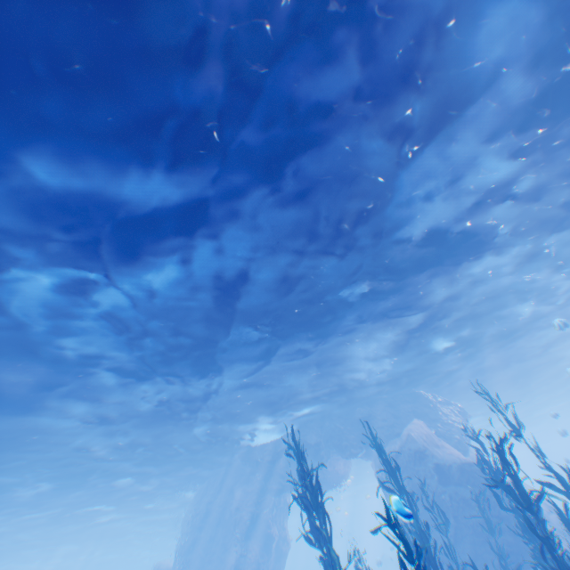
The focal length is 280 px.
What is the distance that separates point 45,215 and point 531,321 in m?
23.7

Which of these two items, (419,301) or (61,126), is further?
(419,301)

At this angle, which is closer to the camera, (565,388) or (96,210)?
(96,210)

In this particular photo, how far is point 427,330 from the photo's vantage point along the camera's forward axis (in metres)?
15.4

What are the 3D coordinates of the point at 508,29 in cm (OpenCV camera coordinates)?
(505, -578, 645)

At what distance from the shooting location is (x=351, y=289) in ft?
38.0

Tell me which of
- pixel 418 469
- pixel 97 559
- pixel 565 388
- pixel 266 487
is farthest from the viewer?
pixel 97 559

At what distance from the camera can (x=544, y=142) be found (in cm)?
874

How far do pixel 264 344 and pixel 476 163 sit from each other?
10.2 metres

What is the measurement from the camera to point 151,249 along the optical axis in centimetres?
837

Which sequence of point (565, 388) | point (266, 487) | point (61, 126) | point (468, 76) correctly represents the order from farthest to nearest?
1. point (565, 388)
2. point (266, 487)
3. point (468, 76)
4. point (61, 126)

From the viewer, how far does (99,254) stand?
8.10 meters

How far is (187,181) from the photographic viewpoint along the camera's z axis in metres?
7.23

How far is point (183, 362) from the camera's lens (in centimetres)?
1255

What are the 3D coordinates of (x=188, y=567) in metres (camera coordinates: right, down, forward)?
(-7.71, 22.57, 22.75)

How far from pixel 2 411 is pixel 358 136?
57.4 feet

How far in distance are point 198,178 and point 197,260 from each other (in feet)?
8.71

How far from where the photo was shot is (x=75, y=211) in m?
7.16

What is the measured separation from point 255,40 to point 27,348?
1186 cm

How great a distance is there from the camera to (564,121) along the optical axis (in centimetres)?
838

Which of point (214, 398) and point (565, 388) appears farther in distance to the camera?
point (565, 388)

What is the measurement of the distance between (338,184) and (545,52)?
570 cm

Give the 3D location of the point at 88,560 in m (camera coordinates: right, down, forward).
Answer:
(-27.95, 39.23, 40.56)
